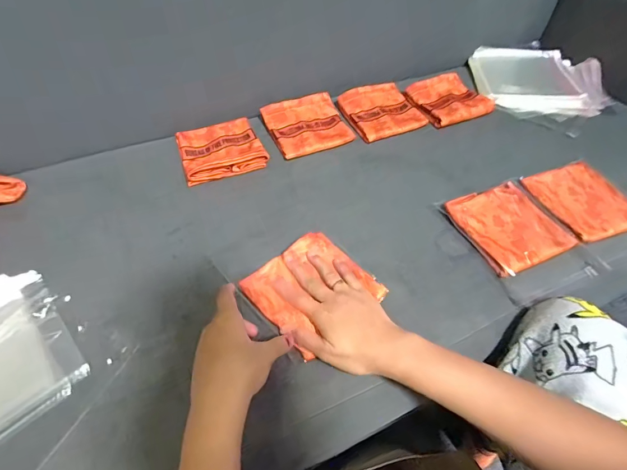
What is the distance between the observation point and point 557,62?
740 mm

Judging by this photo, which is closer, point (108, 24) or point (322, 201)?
point (322, 201)

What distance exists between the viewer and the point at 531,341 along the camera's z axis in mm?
371

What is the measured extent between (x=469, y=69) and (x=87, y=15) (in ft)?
2.475

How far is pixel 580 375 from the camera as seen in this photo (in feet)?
1.088

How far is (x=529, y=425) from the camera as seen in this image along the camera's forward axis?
0.905 ft

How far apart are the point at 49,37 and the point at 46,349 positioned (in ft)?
1.871

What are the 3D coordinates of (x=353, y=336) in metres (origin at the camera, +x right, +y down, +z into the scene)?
(0.039, 0.099, 0.340)

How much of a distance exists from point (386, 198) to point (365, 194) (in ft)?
0.103

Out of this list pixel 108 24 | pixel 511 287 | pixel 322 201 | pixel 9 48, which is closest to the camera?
pixel 511 287

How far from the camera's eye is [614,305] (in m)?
0.840

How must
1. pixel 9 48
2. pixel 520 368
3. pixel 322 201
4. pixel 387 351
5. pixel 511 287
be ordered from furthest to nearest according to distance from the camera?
1. pixel 9 48
2. pixel 322 201
3. pixel 511 287
4. pixel 520 368
5. pixel 387 351

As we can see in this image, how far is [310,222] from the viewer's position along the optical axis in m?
0.488

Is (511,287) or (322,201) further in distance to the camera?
(322,201)

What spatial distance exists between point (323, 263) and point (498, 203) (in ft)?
0.847

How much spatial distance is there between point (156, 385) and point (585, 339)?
42.4cm

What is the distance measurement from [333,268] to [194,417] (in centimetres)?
21.9

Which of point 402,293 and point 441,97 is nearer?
point 402,293

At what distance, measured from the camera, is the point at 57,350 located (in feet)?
1.192

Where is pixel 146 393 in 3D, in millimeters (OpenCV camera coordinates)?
(-162, 154, 340)

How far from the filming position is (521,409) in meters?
0.283

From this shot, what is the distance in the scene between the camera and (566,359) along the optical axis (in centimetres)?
34.2

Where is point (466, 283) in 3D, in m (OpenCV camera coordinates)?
(0.186, 0.059, 0.424)
